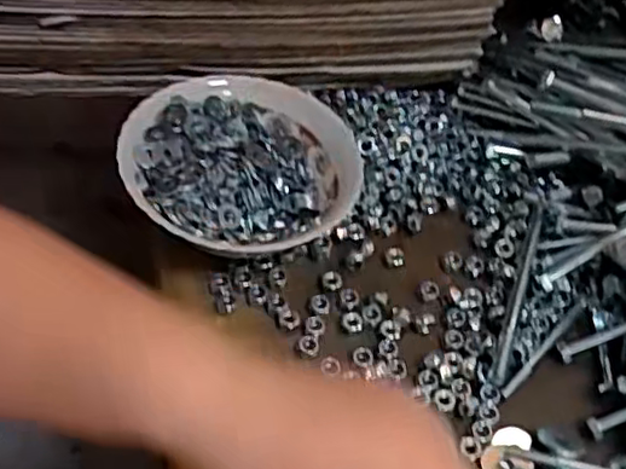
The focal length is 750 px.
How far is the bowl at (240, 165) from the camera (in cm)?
47.9
